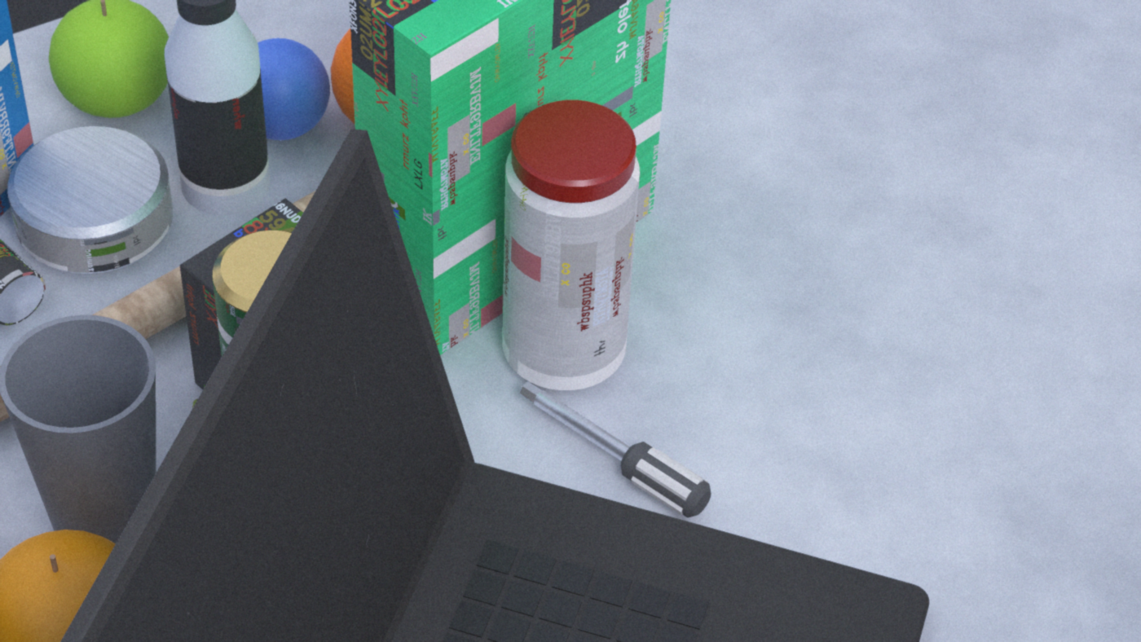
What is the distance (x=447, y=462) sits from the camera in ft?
3.729

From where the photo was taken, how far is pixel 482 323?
48.84 inches

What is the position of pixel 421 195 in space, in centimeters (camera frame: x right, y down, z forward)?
(-7.2, -6.1, 114.4)

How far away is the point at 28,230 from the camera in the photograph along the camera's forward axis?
124.4 cm

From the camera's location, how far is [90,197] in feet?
4.094

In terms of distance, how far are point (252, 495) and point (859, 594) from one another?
0.321 metres

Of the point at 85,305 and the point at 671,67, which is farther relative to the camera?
the point at 671,67

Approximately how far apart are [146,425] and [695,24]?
48.4cm

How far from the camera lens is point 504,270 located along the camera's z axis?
3.880 ft

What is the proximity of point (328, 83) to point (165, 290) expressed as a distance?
16.8 centimetres

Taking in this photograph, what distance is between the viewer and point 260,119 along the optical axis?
1261 mm

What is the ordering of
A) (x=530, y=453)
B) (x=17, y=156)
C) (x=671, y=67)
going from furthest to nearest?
1. (x=671, y=67)
2. (x=17, y=156)
3. (x=530, y=453)

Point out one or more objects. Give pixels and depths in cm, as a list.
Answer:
- cup (82,393): 112.1 cm
- can (90,200): 124.7 cm

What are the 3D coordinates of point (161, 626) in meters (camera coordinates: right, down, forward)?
(-0.155, 0.116, 0.894)

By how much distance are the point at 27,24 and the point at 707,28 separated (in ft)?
3.635

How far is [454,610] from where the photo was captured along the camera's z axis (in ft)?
3.635

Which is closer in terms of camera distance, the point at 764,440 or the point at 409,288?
the point at 409,288

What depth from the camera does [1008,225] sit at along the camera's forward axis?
51.44 inches
